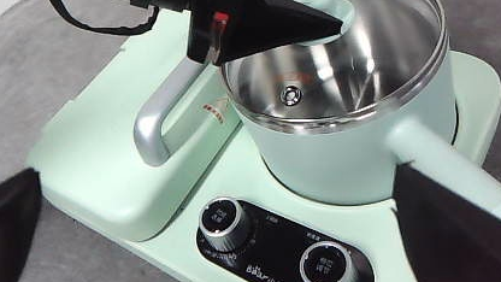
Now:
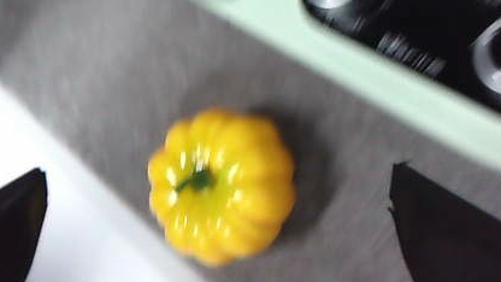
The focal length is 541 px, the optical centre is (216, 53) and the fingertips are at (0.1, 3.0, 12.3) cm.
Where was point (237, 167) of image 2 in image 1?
out of view
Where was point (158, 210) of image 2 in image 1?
out of view
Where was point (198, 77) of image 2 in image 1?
out of view
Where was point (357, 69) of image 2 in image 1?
out of view
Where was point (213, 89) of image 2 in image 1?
out of view
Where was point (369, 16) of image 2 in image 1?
[239, 251]
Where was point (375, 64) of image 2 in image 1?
out of view
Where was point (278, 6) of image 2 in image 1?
[180, 245]
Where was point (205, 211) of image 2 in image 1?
out of view
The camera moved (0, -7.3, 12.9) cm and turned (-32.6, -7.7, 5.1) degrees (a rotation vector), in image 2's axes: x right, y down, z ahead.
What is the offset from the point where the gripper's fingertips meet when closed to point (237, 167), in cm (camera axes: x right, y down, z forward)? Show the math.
In image 1: out of view, so can't triangulate
Depth ≈ 27.7 cm
Right of the camera = (x - centre x) * depth / focal length = (237 - 216) * 27.7 / 541 = 1.1 cm
Down from the camera = (y - centre y) * depth / focal length = (167 - 53) * 27.7 / 541 = 5.8 cm
Offset = (right, down, depth) - fingertips = (1.1, 5.8, 27.7) - (0.1, 3.0, 12.3) = (1.0, 2.8, 15.4) cm
Between the fingers? no
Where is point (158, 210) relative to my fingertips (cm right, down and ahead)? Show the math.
In image 1: out of view, so can't triangulate
Depth ≈ 29.6 cm
Right of the camera = (x - centre x) * depth / focal length = (158 - 216) * 29.6 / 541 = -3.2 cm
Down from the camera = (y - centre y) * depth / focal length = (210 - 53) * 29.6 / 541 = 8.6 cm
Offset = (right, down, depth) - fingertips = (-3.2, 8.6, 29.6) - (0.1, 3.0, 12.3) = (-3.3, 5.6, 17.3) cm
Between the fingers? no
